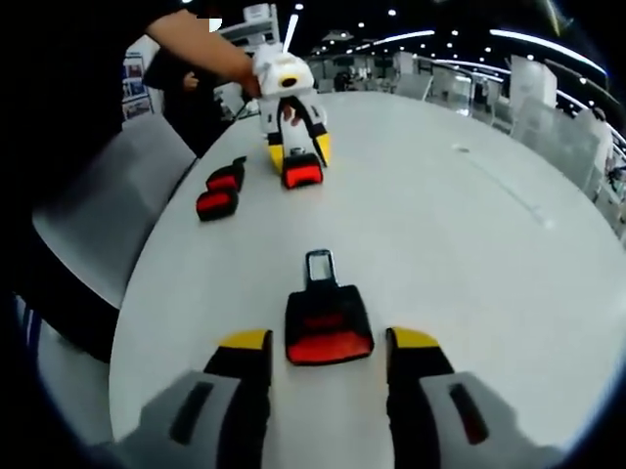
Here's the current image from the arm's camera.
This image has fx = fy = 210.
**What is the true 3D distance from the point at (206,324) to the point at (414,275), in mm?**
Around 173 millimetres, point to point.

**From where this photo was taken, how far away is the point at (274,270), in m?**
About 0.173 metres from the camera.

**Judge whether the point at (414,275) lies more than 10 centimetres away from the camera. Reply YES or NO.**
YES.

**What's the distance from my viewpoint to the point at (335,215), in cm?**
Somewhere near 21.8 centimetres.

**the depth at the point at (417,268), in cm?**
Around 16.0 centimetres.

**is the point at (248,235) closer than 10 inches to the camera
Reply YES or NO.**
YES.

